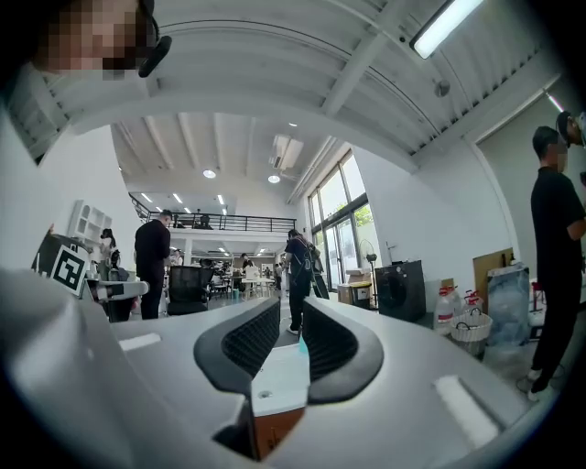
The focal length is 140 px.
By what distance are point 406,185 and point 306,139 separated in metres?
4.258

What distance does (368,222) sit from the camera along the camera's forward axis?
339.6 centimetres

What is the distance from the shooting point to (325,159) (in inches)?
185.37

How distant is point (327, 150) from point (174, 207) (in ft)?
26.387

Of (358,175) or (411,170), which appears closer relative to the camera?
(411,170)

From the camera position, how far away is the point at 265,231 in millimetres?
6882

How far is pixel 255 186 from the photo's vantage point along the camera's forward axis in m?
7.265

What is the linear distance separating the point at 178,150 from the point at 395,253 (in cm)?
880.7

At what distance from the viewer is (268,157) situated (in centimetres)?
591.6

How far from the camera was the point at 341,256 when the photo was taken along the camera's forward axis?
14.176 ft

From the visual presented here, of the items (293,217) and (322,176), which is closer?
(322,176)

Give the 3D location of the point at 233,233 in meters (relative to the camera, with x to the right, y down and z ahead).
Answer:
(-2.657, 0.169, 6.301)

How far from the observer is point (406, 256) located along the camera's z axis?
2.139 meters

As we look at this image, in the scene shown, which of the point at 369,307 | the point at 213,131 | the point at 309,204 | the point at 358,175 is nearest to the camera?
the point at 369,307

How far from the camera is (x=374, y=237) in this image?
3.161 m

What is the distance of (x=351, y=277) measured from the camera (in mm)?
3197

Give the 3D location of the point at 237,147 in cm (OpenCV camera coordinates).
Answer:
(-231.8, -362.7, 541.0)

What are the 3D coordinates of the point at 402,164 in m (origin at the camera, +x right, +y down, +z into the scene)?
(1.902, -1.102, 1.827)

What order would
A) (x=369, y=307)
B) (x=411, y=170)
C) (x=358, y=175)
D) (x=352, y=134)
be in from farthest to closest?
(x=358, y=175) > (x=369, y=307) > (x=411, y=170) > (x=352, y=134)

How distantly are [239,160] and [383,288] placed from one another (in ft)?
23.777

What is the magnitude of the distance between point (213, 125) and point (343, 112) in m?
5.324

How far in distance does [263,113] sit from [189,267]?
2267 mm
